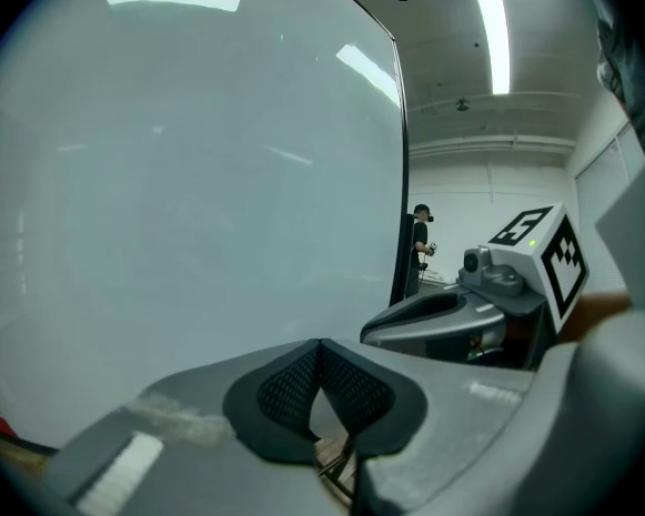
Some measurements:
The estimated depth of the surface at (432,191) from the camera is 9.7 feet.
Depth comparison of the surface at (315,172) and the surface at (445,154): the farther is the surface at (445,154).
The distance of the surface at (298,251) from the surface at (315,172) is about 0.3 feet.
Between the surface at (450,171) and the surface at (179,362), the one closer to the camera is the surface at (179,362).
